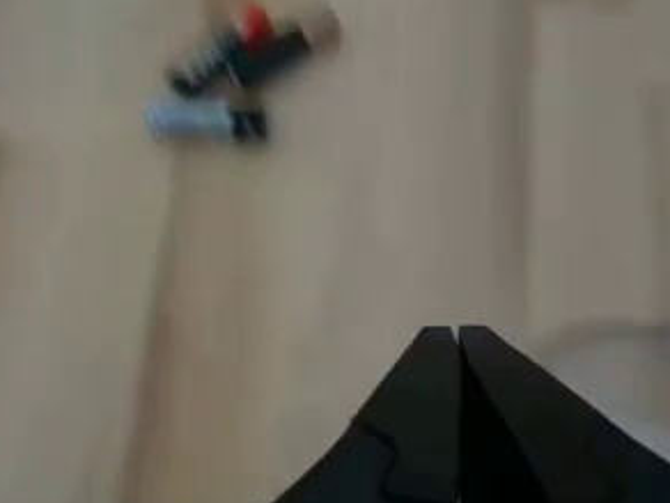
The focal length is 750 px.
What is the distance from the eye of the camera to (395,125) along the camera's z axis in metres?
0.305

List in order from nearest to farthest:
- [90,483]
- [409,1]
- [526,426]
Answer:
1. [526,426]
2. [90,483]
3. [409,1]

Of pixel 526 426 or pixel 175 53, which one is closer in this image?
pixel 526 426

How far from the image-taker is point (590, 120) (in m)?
0.299

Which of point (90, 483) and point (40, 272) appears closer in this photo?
point (90, 483)

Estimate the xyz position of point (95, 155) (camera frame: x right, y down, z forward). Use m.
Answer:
(-0.098, -0.040, 0.311)

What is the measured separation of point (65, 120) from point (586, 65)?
0.221 m

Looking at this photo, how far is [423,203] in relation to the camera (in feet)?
0.964

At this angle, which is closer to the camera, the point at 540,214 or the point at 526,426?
the point at 526,426

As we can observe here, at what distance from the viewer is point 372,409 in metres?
0.077

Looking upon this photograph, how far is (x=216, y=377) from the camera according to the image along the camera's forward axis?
0.279 meters

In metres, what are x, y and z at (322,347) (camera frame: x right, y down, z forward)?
(-0.004, 0.036, 0.279)

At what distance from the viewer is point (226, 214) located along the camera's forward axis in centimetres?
29.8

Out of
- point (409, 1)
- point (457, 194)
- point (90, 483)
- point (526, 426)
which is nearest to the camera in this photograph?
point (526, 426)

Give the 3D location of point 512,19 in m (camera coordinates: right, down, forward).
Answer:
(0.077, -0.101, 0.316)

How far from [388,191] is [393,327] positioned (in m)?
0.055

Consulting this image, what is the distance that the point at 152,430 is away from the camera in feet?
0.901

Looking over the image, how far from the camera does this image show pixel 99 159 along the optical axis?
0.310 metres

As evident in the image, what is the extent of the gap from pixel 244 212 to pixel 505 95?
0.118m

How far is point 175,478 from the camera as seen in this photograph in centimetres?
26.9

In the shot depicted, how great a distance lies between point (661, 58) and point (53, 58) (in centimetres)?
26.1

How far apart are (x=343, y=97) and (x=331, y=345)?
10.4 centimetres

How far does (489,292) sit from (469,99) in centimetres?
8.3
